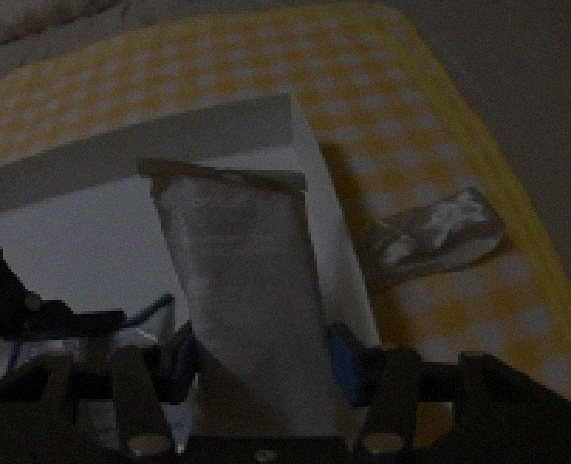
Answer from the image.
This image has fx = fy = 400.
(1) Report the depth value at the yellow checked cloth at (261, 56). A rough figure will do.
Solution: Around 16 in.
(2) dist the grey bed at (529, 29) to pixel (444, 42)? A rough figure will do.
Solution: Approximately 6 in.
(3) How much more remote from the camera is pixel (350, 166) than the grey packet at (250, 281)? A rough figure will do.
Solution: It's 7 in deeper.
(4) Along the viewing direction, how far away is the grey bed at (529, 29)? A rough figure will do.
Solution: The grey bed at (529, 29) sits about 17 in away.
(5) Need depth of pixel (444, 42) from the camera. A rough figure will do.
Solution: Estimated at 16 in.
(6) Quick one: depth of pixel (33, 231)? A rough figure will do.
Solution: About 12 in from the camera.
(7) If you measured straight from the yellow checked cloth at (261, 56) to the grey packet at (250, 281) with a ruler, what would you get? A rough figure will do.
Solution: The distance is about 14 in.
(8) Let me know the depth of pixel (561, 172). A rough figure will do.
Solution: I'd estimate 11 in.
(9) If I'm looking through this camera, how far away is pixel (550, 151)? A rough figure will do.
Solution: Depth: 12 in.
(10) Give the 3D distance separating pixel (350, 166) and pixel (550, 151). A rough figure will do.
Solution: roughly 8 in
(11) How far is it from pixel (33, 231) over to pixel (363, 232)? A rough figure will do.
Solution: It's about 11 in.
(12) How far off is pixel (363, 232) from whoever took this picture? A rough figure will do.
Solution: About 10 in from the camera.
